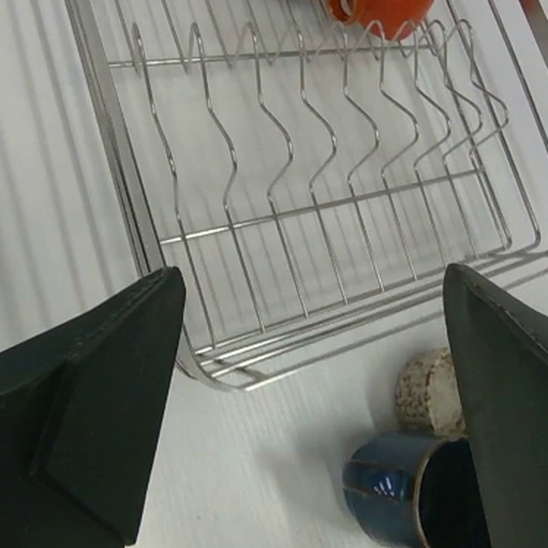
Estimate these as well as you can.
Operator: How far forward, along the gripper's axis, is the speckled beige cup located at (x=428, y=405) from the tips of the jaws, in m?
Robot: Approx. 0.058 m.
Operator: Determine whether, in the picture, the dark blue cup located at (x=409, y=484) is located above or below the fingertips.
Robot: Below.
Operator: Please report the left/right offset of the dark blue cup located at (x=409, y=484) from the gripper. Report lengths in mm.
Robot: Right by 50 mm.
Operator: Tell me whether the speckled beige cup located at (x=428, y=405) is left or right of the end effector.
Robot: Right.
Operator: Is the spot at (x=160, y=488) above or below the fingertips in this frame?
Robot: Below.
